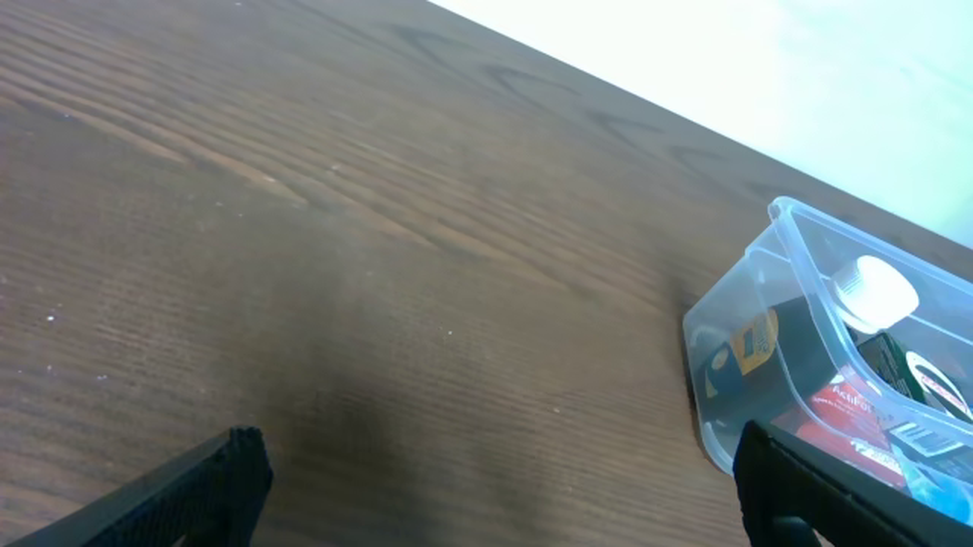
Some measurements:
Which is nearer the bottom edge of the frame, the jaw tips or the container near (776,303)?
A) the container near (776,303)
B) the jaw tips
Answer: B) the jaw tips
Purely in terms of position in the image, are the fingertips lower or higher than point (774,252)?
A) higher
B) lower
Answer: B) lower
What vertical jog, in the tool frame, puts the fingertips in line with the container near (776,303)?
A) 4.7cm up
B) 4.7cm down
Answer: B) 4.7cm down
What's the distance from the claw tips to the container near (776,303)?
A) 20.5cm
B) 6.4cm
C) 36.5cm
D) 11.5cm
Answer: A) 20.5cm
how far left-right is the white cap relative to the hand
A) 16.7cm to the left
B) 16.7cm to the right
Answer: B) 16.7cm to the right
